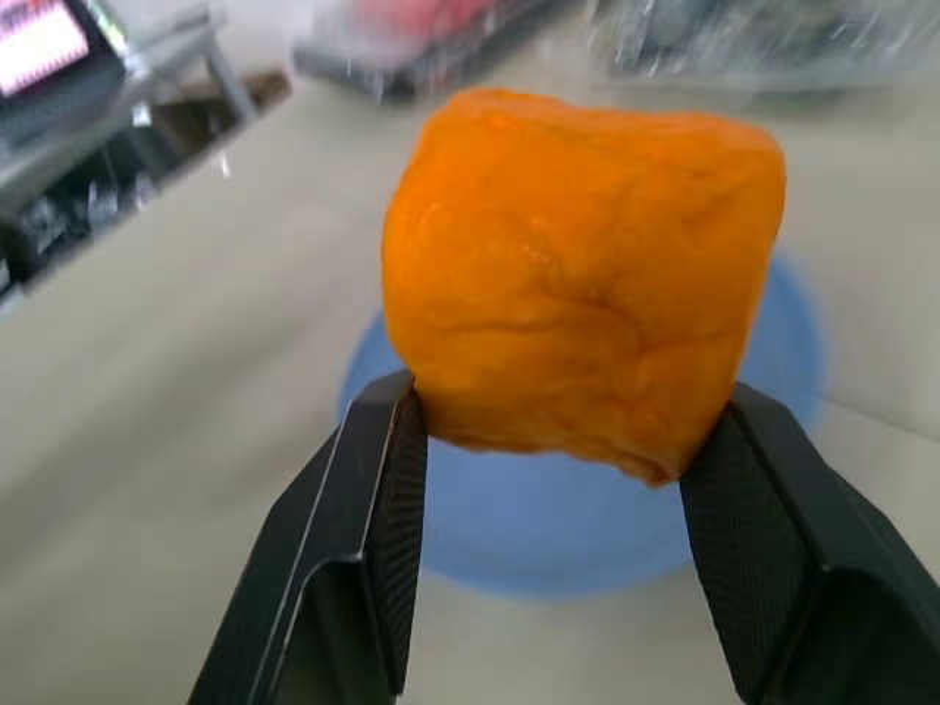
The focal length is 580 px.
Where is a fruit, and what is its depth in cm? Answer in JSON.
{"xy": [580, 281], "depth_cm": 6.9}
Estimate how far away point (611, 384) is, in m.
0.074
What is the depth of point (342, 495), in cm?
6.5
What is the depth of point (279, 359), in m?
0.352
